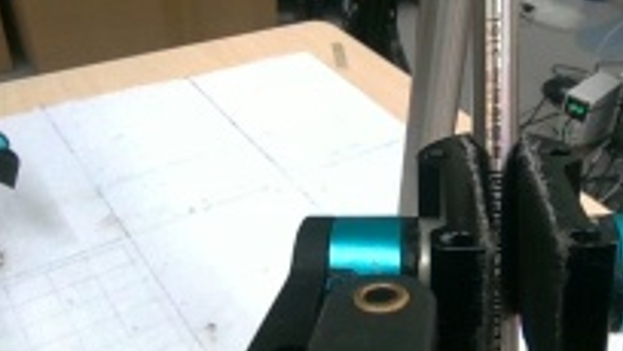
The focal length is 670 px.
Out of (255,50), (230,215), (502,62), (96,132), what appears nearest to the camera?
(502,62)

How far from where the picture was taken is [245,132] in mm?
591

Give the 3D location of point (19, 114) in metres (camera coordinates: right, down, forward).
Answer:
(-0.241, -0.052, 0.607)

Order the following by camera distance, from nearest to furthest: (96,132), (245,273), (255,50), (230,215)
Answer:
(245,273), (230,215), (96,132), (255,50)

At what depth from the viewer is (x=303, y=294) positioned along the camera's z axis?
8.1 cm

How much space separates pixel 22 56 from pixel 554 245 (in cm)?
219.7

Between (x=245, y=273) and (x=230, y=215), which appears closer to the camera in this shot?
(x=245, y=273)

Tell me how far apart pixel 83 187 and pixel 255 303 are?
0.18m

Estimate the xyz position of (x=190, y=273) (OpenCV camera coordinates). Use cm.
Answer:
(-7.6, 6.4, 45.3)

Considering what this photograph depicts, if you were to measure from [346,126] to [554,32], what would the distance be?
2.11m

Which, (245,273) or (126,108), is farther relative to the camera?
(126,108)

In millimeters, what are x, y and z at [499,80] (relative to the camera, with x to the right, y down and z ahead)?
(29, -15, 99)

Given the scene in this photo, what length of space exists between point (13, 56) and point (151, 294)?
6.023 feet

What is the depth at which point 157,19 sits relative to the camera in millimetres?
2031

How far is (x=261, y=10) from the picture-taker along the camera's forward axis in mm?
2162

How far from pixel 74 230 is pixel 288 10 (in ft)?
6.49

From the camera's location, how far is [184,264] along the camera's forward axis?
0.46 m

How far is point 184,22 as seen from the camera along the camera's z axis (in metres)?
2.07

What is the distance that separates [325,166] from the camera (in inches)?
21.75

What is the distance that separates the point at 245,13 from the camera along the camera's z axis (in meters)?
2.15

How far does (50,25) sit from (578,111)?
4.739ft

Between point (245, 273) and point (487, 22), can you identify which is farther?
point (245, 273)

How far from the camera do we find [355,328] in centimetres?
6.4
